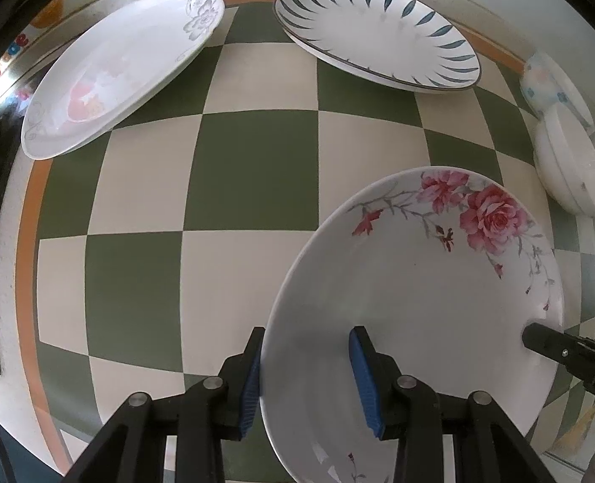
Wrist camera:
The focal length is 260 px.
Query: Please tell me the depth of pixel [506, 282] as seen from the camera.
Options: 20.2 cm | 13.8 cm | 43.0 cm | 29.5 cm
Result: 13.8 cm
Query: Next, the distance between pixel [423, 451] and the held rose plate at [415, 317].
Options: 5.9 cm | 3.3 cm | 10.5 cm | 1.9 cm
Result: 10.5 cm
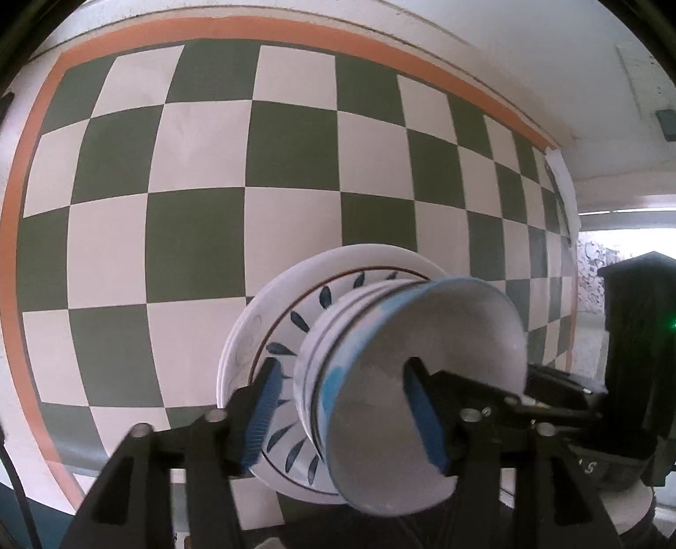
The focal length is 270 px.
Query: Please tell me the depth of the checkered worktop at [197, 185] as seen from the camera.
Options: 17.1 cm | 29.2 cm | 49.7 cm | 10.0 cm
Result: 17.1 cm
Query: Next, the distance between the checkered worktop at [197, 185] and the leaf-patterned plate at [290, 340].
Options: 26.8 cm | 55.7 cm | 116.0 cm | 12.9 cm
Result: 12.9 cm
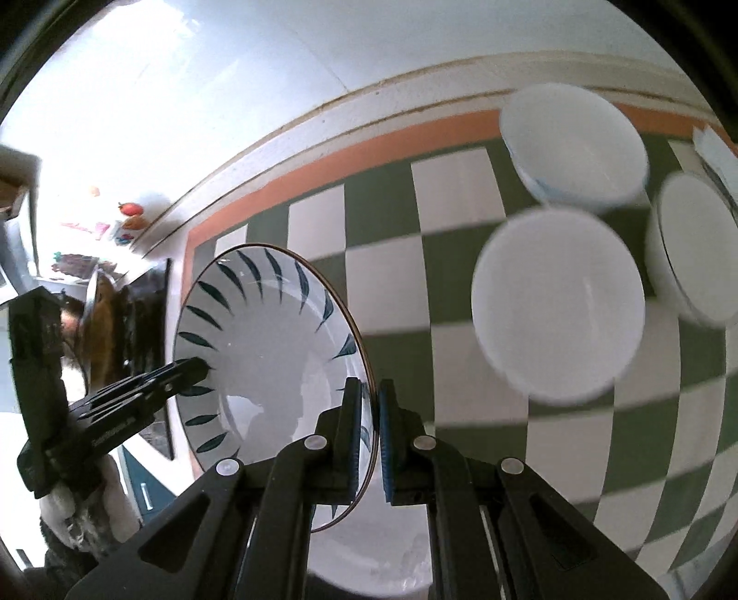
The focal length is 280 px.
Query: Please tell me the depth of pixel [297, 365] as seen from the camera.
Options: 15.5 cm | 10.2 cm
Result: 15.5 cm
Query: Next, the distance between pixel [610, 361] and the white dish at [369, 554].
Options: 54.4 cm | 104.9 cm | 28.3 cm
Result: 28.3 cm
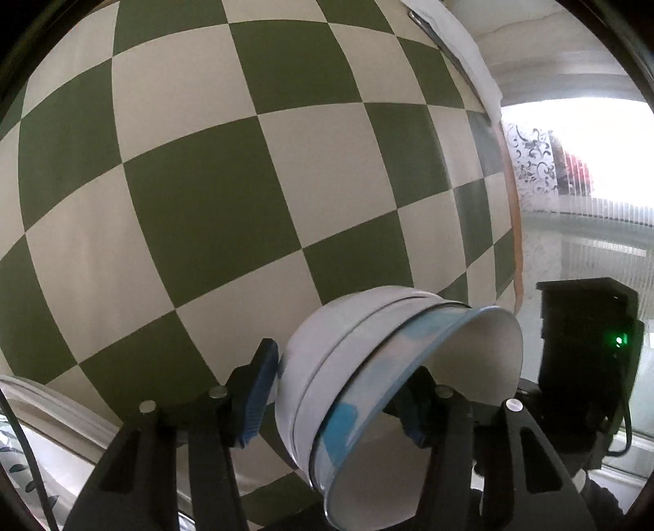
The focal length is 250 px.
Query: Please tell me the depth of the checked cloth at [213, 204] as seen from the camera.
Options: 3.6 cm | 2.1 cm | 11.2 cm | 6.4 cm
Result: 11.2 cm
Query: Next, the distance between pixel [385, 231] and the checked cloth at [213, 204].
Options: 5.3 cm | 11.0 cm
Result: 11.0 cm
